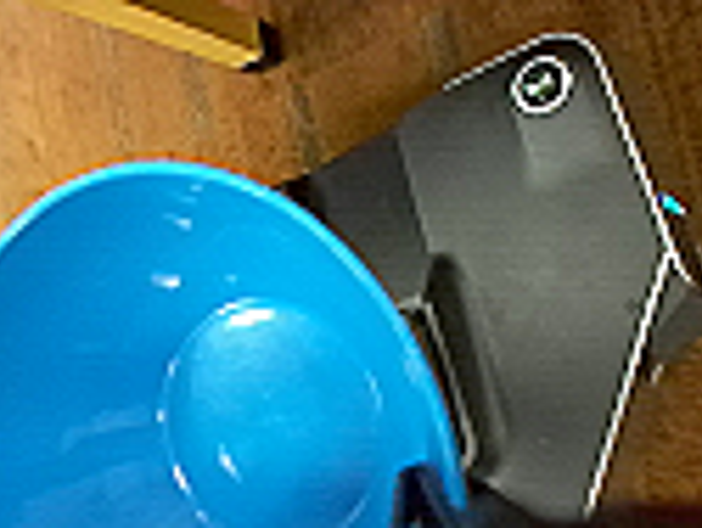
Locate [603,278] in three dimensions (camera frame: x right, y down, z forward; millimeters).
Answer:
(230, 13, 459)

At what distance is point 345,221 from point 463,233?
18.9 centimetres

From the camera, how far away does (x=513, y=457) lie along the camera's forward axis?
49.5 centimetres

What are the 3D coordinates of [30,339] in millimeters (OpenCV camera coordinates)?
(-104, 25, 166)

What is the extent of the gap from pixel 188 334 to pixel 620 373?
0.399m

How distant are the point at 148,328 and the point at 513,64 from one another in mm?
463

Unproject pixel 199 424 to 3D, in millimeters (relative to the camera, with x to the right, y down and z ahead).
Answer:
(-56, 60, 190)

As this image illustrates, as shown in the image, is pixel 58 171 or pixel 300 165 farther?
pixel 58 171

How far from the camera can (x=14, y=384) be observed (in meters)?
0.165

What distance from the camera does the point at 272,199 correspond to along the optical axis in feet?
0.452

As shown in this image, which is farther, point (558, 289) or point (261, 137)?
point (261, 137)

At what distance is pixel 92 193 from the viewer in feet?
0.481

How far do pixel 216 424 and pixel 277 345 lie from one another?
0.038 m

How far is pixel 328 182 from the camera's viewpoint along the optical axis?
71.4 cm

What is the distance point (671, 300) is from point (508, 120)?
22.7 cm

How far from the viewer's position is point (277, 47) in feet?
3.407

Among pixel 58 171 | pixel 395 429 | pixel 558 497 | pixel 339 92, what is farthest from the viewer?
pixel 58 171

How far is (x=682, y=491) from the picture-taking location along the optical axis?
67.7 cm

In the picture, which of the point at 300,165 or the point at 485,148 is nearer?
the point at 485,148

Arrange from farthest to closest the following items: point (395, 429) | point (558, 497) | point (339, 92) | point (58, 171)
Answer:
point (58, 171)
point (339, 92)
point (558, 497)
point (395, 429)

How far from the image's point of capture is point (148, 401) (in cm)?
19.0

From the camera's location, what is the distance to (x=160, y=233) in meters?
0.163

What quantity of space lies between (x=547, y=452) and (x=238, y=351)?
0.397 m
